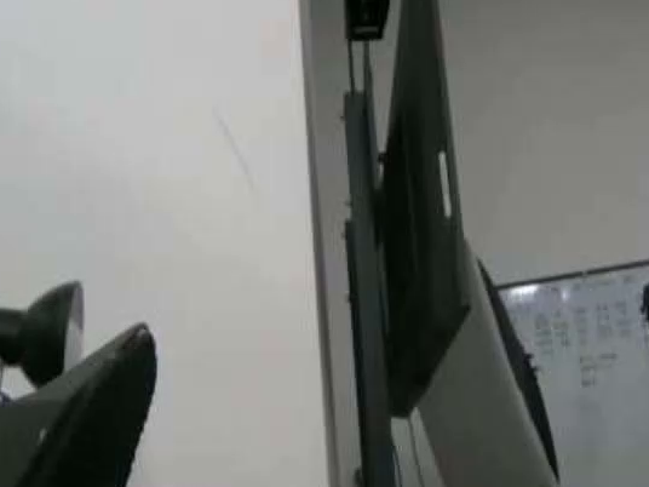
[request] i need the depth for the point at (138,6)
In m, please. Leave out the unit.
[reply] 1.090
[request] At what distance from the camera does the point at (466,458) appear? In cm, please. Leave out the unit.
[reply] 196.7
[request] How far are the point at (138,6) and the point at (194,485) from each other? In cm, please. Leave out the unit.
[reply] 64.2
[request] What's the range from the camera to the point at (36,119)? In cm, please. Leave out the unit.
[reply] 104.5
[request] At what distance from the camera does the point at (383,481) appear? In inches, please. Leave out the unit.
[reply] 39.4
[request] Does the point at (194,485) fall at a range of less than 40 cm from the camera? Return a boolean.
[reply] False
